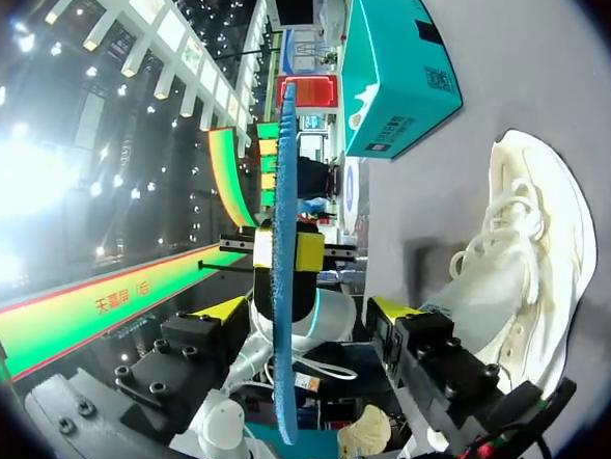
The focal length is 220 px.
Operator: I'd like the distance from the camera to point (393, 92).
(1) 24 centimetres
(2) 83 centimetres
(3) 44 centimetres
Robot: 1
Operator: Point (357, 122) from point (393, 92), distance?
(1) 14 centimetres
(2) 60 centimetres
(3) 123 centimetres
(4) 29 centimetres
Robot: 4
Operator: Range to point (357, 122)?
(1) 51 centimetres
(2) 25 centimetres
(3) 104 centimetres
(4) 13 centimetres
Robot: 1
Operator: I'd like the distance from the camera to point (209, 239).
(1) 1141 centimetres
(2) 556 centimetres
(3) 796 centimetres
(4) 1634 centimetres
Robot: 3
Operator: What distance is point (179, 112) from the camera at?
(1) 963 centimetres
(2) 562 centimetres
(3) 328 centimetres
Robot: 2
Operator: Depth reading at point (203, 211)?
(1) 758 centimetres
(2) 514 centimetres
Robot: 1
Operator: Does point (376, 65) lie farther from the camera than point (423, 248)?
(1) No
(2) Yes
Robot: 1
